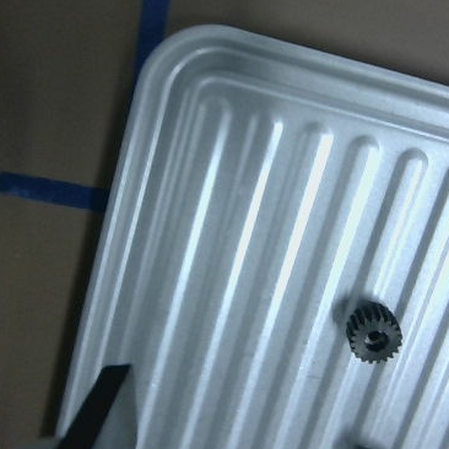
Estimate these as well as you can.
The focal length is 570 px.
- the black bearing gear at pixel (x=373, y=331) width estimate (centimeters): 2
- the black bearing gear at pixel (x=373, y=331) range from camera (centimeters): 23
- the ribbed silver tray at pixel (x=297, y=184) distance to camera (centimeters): 22
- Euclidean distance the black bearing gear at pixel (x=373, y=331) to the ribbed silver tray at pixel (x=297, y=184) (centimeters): 7
